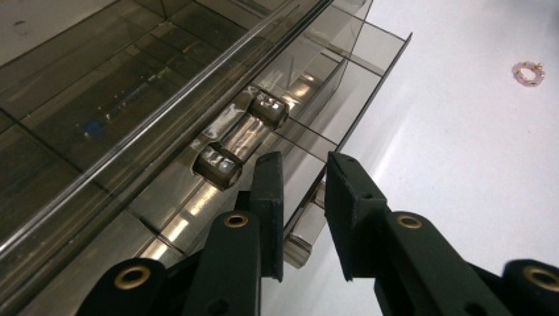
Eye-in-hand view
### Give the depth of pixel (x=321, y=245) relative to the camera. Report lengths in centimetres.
Estimated at 16.5 centimetres.

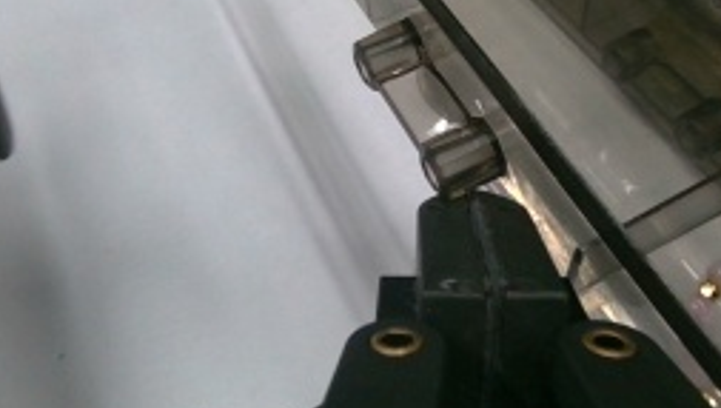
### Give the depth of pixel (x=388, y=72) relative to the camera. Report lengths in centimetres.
Estimated at 9.3 centimetres.

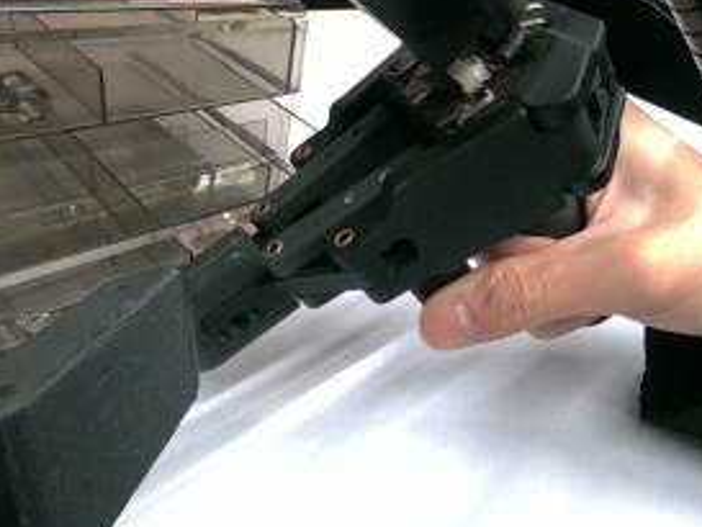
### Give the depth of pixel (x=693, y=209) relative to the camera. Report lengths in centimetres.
Estimated at 14.9 centimetres.

